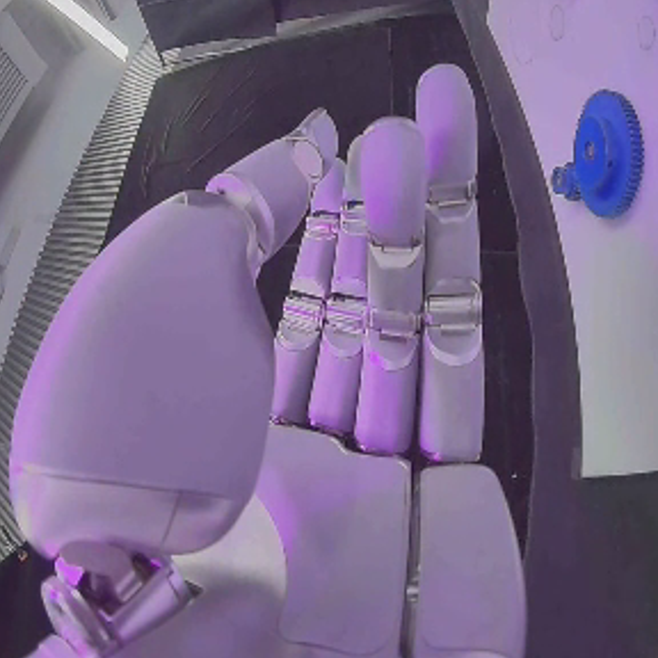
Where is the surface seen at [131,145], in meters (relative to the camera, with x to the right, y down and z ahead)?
(-0.832, -0.617, 1.030)

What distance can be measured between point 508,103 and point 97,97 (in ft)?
6.531

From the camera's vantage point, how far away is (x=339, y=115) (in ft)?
2.785

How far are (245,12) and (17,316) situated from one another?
1.505 m

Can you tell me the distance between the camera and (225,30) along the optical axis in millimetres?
974

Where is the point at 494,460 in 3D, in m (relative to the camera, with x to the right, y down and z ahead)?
(0.377, 0.244, 0.662)

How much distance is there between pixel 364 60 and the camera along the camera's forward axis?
0.878m

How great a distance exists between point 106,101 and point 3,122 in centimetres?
64.6

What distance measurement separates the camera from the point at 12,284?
951 mm

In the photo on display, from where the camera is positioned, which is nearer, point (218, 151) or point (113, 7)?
point (218, 151)

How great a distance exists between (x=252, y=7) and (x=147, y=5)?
0.485 metres

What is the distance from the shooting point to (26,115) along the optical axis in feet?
3.312

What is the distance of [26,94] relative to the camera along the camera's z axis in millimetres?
951

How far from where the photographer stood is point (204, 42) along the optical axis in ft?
3.321

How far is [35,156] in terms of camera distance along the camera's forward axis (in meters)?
1.047

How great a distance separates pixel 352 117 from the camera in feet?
2.761

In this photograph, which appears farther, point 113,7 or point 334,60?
point 113,7

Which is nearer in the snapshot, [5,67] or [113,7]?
[5,67]

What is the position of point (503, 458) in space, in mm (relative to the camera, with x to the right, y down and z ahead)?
(401, 243, 663)

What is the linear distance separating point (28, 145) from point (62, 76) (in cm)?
49.2

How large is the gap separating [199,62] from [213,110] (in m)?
0.334
